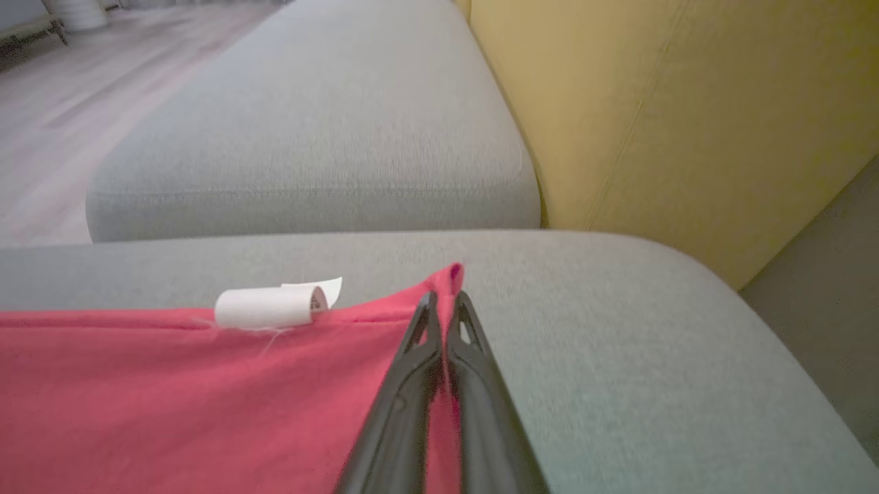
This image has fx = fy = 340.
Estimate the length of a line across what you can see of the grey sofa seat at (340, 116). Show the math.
Physical span ≈ 48.9 cm
Opposite edges: (142, 122), (508, 111)
Apparent span = √((508 − 142)² + (122 − 111)²) = 366 px
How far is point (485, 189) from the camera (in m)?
0.385
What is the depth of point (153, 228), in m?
0.361
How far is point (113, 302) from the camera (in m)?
0.203
